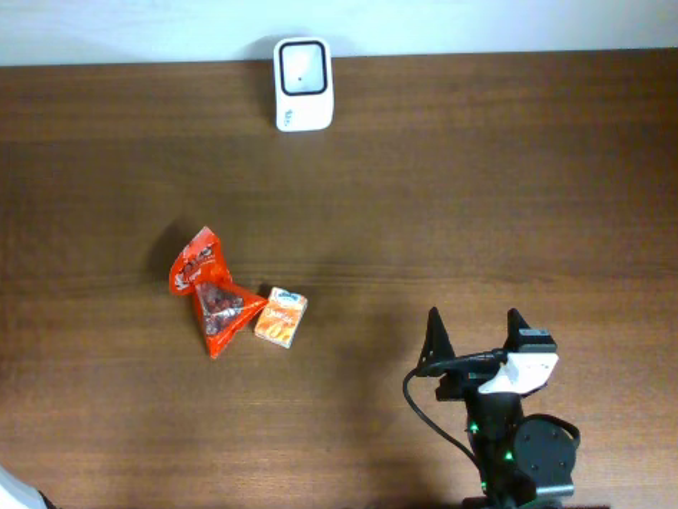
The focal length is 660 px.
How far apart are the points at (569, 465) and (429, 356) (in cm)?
19.7
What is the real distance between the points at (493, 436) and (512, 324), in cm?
15.2
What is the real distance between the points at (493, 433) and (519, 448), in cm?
8.1
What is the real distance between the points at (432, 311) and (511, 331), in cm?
10.1
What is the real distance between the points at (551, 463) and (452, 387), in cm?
13.4
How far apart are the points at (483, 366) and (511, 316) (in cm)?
10.6
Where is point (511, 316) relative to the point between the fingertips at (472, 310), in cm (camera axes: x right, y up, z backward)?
4.7, -0.7, -0.3
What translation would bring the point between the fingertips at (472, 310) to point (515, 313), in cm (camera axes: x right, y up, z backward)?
4.8, -0.3, 0.6
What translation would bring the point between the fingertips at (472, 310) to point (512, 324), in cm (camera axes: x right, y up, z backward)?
4.8, -1.7, -0.1
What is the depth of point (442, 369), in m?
0.713
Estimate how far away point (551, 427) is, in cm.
60.7
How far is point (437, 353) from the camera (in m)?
0.702
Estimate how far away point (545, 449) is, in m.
0.597
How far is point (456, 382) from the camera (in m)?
0.695
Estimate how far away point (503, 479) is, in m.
0.656
